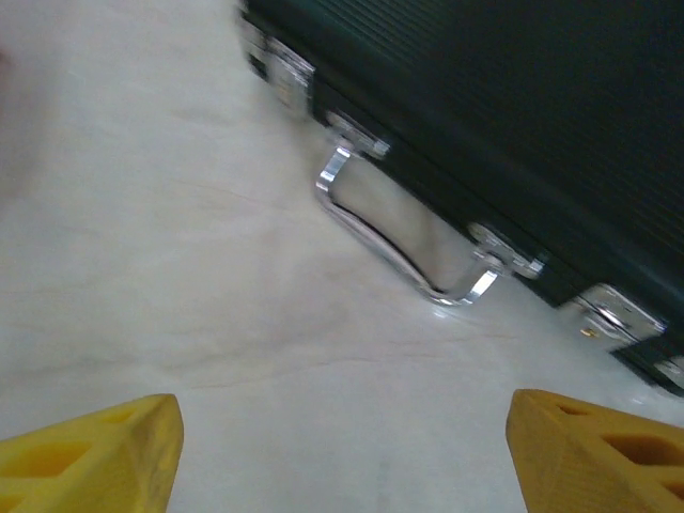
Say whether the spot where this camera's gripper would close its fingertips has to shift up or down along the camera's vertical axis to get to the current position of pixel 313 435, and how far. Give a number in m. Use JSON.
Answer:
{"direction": "down", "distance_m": 0.043}

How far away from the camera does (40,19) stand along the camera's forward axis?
0.287 m

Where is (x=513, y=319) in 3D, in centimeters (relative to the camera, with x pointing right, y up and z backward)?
(8.9, -3.1, -21.0)

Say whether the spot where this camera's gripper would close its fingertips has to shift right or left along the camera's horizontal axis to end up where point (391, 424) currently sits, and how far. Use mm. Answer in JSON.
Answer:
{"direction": "right", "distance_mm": 23}

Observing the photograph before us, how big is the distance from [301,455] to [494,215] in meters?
0.135

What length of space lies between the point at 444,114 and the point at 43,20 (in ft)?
0.948

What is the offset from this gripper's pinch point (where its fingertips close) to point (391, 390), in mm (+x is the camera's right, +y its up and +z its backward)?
(24, -26, -100)

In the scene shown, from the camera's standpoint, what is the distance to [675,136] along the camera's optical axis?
17.9 cm

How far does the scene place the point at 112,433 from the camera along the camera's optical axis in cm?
7.3

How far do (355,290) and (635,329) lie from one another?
12.1cm

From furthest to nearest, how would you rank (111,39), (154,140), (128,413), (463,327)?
1. (111,39)
2. (154,140)
3. (463,327)
4. (128,413)

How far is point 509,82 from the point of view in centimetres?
18.8

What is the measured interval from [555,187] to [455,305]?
7.0 cm

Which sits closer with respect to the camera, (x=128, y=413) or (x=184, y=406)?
(x=128, y=413)

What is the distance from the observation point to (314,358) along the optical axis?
198 mm

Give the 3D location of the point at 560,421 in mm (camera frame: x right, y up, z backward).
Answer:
(39, -29, -73)

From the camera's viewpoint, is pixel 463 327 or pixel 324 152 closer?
pixel 463 327

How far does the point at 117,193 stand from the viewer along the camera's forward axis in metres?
0.231

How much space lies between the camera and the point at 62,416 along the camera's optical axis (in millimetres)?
182

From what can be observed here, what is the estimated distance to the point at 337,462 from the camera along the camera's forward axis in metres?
0.179

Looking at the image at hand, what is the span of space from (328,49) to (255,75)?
93 millimetres

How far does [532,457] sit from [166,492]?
0.076m

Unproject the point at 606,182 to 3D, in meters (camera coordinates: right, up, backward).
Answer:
(0.109, 0.031, -0.168)

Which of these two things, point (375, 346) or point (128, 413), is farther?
point (375, 346)

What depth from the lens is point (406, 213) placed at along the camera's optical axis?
23.4 cm

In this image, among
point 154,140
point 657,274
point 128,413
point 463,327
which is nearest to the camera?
point 128,413

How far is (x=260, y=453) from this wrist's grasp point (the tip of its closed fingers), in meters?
0.105
